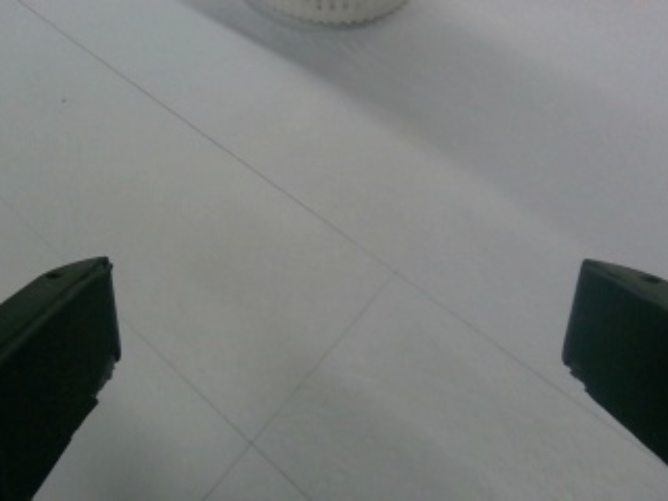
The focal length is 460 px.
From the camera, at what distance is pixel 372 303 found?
0.20 m

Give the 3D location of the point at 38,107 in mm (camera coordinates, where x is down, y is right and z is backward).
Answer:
(-79, -163, -236)

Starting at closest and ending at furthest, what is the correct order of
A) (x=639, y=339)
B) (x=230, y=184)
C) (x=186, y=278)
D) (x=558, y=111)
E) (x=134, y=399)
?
(x=639, y=339) → (x=134, y=399) → (x=186, y=278) → (x=230, y=184) → (x=558, y=111)

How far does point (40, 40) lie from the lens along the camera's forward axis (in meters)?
0.26

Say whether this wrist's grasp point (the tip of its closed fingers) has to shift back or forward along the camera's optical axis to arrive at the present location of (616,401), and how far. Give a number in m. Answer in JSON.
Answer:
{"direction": "back", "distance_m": 0.028}

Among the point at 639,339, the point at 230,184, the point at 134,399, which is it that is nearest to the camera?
the point at 639,339

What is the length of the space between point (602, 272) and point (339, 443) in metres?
0.12

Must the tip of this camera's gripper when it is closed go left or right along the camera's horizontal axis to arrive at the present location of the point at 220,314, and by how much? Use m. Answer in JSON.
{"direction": "left", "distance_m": 0.049}

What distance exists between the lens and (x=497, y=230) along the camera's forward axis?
214 millimetres

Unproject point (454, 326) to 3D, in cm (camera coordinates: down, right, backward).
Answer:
(3.2, 4.9, -19.3)

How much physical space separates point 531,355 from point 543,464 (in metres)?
0.04

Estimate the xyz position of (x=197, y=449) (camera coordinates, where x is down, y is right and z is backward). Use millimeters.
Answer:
(76, -52, -168)

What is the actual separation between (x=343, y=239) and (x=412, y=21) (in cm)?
15.1

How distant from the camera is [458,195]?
8.70 inches

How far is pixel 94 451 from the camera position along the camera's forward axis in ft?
0.55

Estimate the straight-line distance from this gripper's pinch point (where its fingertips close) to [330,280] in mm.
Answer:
87

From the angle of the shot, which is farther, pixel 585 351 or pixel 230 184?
pixel 230 184

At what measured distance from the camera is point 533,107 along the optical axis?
246 millimetres

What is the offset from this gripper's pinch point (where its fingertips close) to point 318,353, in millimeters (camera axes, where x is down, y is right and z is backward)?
(36, -6, -73)

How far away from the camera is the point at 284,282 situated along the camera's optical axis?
199mm

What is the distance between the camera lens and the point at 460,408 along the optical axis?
180 millimetres

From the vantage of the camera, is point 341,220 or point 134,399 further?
point 341,220

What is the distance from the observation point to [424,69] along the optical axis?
255 mm

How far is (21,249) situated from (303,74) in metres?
0.17

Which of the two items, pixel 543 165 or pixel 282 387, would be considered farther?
pixel 543 165

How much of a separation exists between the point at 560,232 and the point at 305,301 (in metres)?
0.12

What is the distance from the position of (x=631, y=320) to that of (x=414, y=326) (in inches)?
4.51
